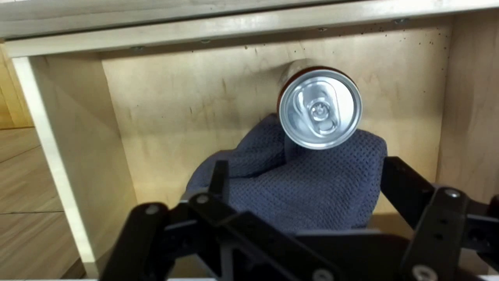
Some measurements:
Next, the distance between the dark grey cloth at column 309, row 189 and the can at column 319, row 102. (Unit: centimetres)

The segment joining the dark grey cloth at column 309, row 189 and the can at column 319, row 102 has a length of 11.2 cm.

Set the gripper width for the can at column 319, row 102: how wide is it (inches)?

The span of the can at column 319, row 102 from edge to edge is 2.2 in.

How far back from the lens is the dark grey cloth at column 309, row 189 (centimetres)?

The dark grey cloth at column 309, row 189 appears at a camera distance of 27.0 cm.

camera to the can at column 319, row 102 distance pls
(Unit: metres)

From the lens, the can at column 319, row 102 is about 0.184 m away.

